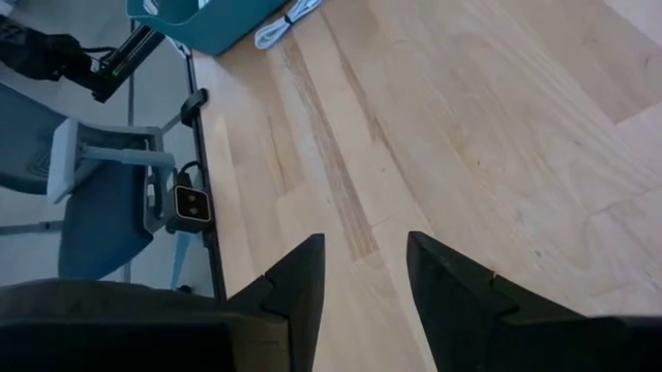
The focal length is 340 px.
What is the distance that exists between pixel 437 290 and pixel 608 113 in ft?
0.752

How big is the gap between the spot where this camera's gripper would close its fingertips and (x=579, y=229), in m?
0.185

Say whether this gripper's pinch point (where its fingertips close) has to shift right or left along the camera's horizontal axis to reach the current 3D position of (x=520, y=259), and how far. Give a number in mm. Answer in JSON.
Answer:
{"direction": "right", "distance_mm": 119}

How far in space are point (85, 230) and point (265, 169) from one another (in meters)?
1.226

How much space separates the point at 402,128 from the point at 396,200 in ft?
0.224

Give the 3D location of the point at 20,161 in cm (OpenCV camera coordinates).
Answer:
(-112.2, -9.9, 119.0)

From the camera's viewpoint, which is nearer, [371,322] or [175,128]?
[371,322]

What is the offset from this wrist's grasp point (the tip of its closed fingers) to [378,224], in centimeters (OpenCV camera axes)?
(2.9, 1.3, 18.6)

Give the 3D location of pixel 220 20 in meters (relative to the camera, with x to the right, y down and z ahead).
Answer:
(-0.151, -0.229, 0.450)

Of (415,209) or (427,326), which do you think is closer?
(427,326)

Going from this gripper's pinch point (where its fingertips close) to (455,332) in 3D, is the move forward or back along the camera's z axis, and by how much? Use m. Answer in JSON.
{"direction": "back", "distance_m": 0.036}

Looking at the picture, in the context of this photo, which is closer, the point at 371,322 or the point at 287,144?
the point at 371,322

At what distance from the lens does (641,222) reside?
0.201 m

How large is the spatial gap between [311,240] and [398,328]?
197 millimetres

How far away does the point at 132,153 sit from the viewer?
1152 mm

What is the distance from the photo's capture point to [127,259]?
1.197 m

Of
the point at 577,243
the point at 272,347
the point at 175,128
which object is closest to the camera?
the point at 272,347

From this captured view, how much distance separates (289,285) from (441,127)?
0.828 feet

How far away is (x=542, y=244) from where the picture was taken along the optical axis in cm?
22.5

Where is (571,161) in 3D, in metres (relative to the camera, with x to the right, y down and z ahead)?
(0.165, -0.019, 0.229)

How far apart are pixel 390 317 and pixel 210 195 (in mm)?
279

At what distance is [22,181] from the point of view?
123.7cm

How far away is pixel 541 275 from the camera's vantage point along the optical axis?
0.221 metres

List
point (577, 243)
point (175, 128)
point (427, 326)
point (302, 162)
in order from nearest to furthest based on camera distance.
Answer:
1. point (427, 326)
2. point (577, 243)
3. point (302, 162)
4. point (175, 128)

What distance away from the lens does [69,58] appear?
640 mm

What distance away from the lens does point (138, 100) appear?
2713 millimetres

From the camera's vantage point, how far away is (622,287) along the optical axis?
19.8 cm
